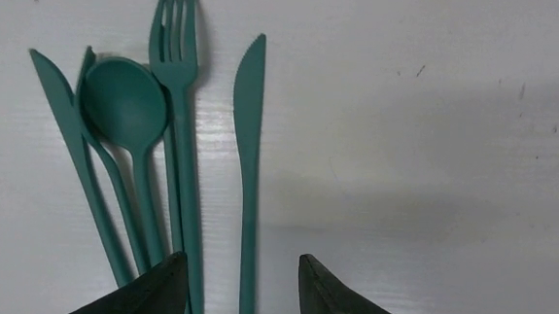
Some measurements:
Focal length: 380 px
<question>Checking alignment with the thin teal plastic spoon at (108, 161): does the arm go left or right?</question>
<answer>Should be left.</answer>
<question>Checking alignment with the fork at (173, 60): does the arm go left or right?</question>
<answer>Should be left.</answer>
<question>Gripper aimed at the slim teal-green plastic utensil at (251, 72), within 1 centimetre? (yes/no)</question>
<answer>No</answer>
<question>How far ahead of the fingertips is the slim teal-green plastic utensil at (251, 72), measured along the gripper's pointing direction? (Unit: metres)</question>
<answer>0.091 metres from the fingertips.</answer>
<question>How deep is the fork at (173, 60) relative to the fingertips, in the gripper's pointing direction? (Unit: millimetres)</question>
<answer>90 millimetres or so.</answer>
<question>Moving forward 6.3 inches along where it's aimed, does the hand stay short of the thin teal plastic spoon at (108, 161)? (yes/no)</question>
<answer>No</answer>
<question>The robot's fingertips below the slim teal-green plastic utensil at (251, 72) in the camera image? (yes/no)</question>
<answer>Yes.</answer>
